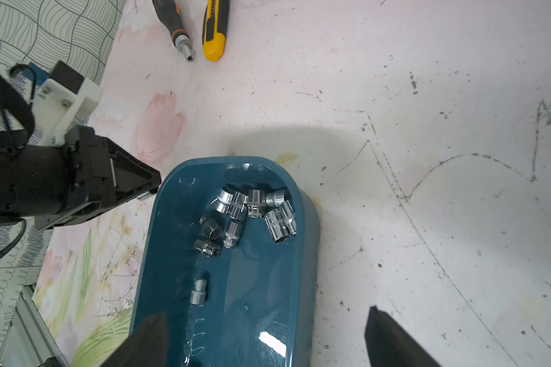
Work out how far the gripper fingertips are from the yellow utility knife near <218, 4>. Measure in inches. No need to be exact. My estimate: 15 in.
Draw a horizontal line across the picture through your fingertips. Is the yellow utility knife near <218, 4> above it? Yes.
